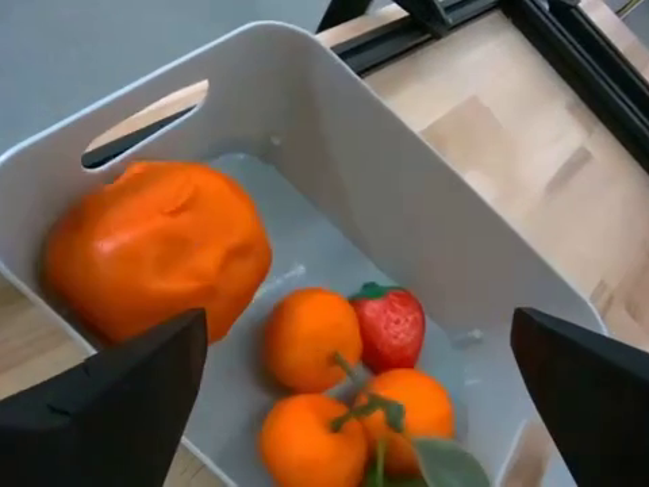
1. How far off is the orange fruit @ <314, 455> from the fingertips in each gripper direction? Answer in m. Leave out the unit. Use signs: + is right and up and forward.
(-0.013, -0.070, 0.027)
2. Could you tell me how far to the left or right the small red fruit @ <390, 311> is from the fingers? Answer in m. Leave out the unit. Positive means right.
0.021
3. how far do I still have to push forward to be even with the small red fruit @ <390, 311>
Answer in m. Leave out the unit.
0.088
